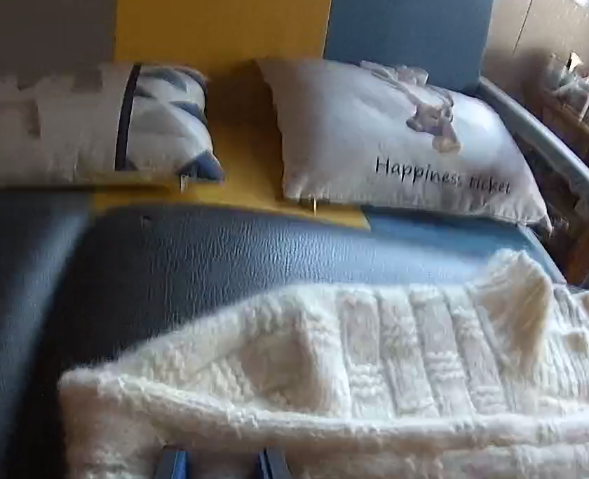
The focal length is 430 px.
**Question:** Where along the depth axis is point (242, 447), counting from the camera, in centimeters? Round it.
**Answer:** 11

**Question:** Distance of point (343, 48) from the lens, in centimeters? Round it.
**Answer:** 78

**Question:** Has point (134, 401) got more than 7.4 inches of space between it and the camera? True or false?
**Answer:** False

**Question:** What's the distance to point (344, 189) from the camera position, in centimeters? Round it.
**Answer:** 62

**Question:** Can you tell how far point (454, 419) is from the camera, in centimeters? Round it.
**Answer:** 13

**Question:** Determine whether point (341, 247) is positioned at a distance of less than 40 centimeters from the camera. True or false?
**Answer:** True

